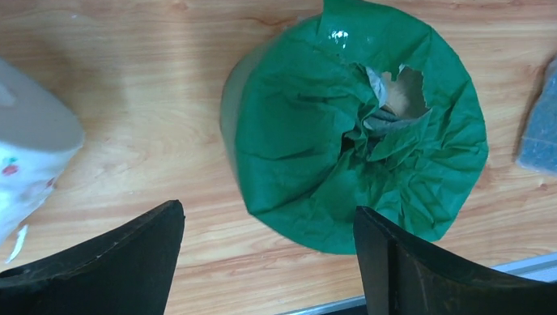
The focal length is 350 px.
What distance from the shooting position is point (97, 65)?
0.225 m

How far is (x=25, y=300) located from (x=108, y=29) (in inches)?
7.98

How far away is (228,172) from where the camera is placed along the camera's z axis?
0.870 feet

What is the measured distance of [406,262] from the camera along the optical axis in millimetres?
84

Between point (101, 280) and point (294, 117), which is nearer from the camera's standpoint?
point (101, 280)

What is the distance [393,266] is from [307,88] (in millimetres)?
75

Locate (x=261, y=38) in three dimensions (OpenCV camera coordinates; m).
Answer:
(-0.012, -0.082, 0.243)

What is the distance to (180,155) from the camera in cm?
25.3

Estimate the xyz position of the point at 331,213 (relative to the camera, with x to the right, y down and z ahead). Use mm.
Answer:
(23, 24, 150)

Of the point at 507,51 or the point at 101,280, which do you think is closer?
the point at 101,280

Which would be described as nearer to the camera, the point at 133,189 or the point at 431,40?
the point at 431,40

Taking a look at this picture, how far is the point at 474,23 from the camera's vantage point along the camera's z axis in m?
0.277

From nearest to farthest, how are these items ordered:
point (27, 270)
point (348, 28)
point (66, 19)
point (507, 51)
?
point (27, 270)
point (348, 28)
point (66, 19)
point (507, 51)

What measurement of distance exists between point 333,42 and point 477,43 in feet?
0.680

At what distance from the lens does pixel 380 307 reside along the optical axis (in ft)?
0.345

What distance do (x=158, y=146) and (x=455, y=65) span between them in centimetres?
19.2

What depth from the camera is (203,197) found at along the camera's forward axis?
26.7 centimetres

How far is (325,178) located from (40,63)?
0.636 feet

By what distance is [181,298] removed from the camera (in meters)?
0.288

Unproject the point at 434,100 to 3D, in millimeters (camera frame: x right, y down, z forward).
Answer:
(68, -25, 150)

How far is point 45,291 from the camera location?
6.4 centimetres

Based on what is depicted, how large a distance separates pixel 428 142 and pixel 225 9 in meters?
0.158

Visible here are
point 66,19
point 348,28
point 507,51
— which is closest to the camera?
point 348,28
